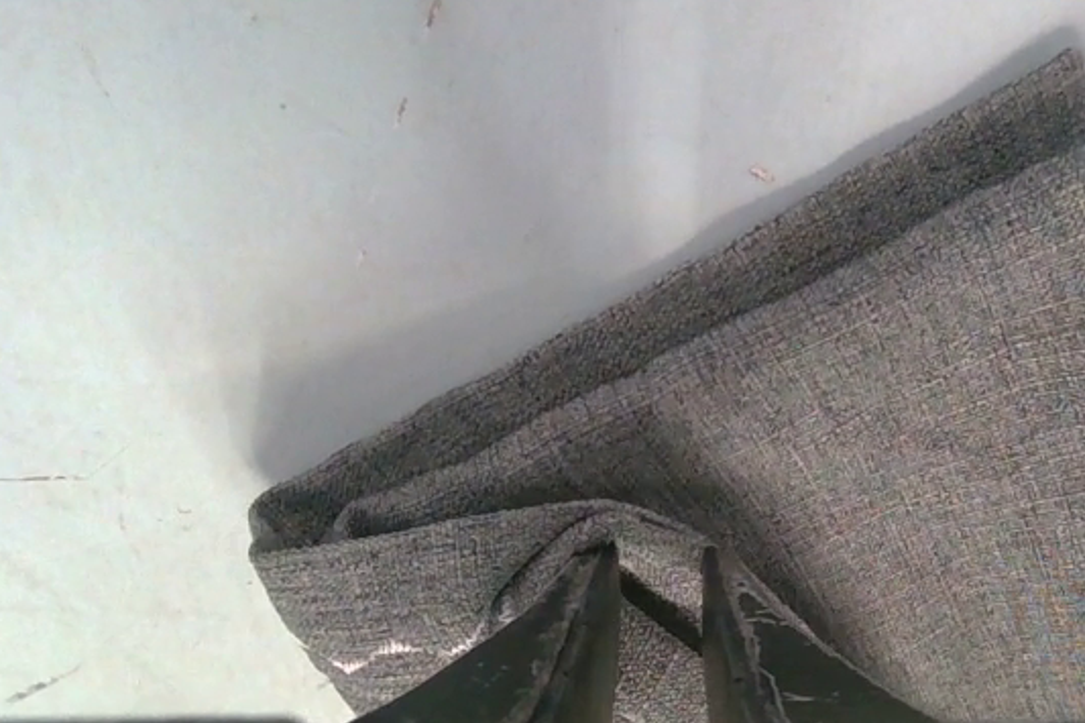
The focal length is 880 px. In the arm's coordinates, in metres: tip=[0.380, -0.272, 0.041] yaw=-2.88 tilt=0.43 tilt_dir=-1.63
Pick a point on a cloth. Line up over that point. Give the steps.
Cloth: pixel (890, 402)
Going straight down, the gripper lands at: (639, 530)
Error right in the picture ≈ 0.046 m
Error up in the picture ≈ 0.021 m
Picture right, in the arm's axes = (cos(yaw), sin(yaw)) = (cos(-2.88), sin(-2.88)) = (-0.966, -0.259)
Picture up, in the arm's axes = (-sin(yaw), cos(yaw)) = (0.259, -0.966)
Move = error right × picture right + error up × picture up = 0.046 × (-0.966, -0.259) + 0.021 × (0.259, -0.966) = (-0.039, -0.032) m
Goal = tip + move = (0.380, -0.272) + (-0.039, -0.032) = (0.341, -0.304) m
Distance to move = √((-0.039)² + (-0.032)²) = 0.050 m
Lined up before moving (within 0.02 m)? 0.050 ≥ 0.02, so no
